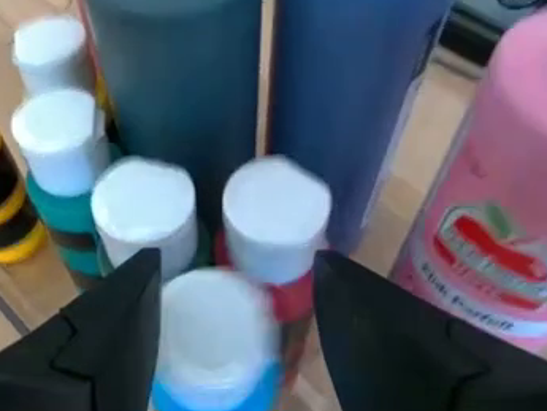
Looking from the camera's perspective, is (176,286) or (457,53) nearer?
(176,286)

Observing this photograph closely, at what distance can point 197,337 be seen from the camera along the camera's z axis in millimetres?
118

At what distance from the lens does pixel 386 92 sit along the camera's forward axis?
0.520ft

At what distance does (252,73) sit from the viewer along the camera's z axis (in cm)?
15.4

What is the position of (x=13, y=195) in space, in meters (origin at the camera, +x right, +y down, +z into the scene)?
(-0.108, -0.004, 0.200)

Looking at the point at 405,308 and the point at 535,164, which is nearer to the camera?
the point at 405,308

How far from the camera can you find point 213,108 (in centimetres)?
14.8

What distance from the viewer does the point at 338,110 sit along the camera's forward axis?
0.164m

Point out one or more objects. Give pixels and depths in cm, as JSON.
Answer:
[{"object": "small blue white-capped paint bottle", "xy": [208, 354], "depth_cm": 11.7}, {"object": "purple bottle", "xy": [362, 15], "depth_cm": 13.4}]

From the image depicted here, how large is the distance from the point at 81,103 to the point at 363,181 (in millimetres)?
103

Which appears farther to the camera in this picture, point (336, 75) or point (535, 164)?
point (336, 75)

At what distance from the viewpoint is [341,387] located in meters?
0.096

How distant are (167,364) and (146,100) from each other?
0.072 metres

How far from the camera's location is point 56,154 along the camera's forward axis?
14.0 centimetres

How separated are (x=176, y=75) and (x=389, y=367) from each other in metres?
0.092

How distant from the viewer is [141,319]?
8.1 centimetres

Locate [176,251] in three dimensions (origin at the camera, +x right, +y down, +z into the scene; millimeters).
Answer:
(-25, 12, 129)

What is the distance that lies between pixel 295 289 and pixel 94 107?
78mm
